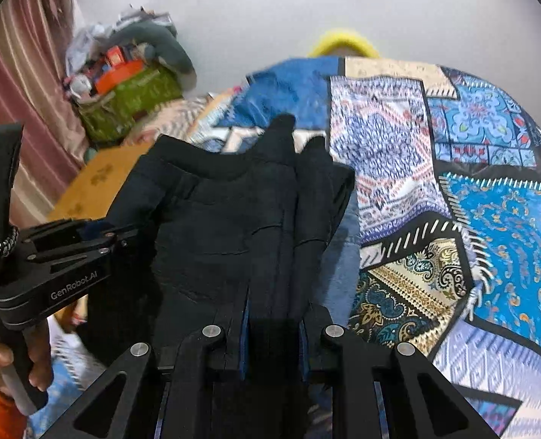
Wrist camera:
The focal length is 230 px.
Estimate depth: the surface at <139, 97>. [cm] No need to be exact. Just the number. 98
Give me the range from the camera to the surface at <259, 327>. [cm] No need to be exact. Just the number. 9
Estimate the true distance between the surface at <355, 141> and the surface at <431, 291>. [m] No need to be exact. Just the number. 0.25
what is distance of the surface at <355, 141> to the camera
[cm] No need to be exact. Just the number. 32
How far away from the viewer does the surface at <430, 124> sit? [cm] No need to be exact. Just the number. 29
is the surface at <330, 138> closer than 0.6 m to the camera Yes.
